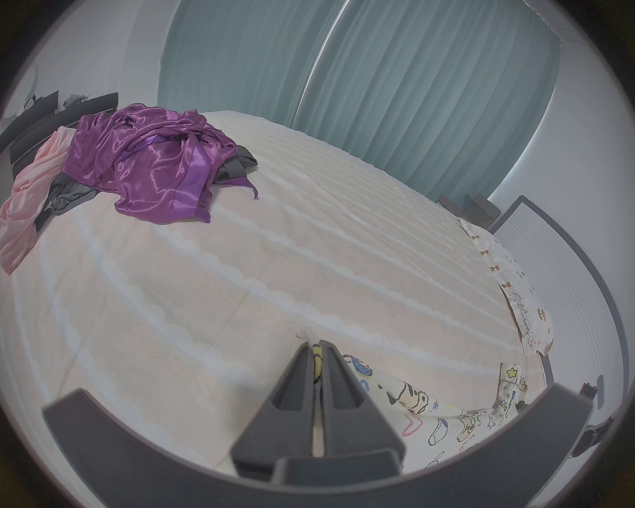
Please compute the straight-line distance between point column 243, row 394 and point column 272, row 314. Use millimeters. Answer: Roughly 72mm.
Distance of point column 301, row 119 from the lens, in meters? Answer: 1.035m, roughly.
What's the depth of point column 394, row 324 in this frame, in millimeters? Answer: Roughly 190mm.
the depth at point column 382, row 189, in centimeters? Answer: Maybe 57.9cm.
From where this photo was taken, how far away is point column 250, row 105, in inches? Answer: Somewhere near 39.3in.
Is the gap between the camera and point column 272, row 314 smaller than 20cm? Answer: yes
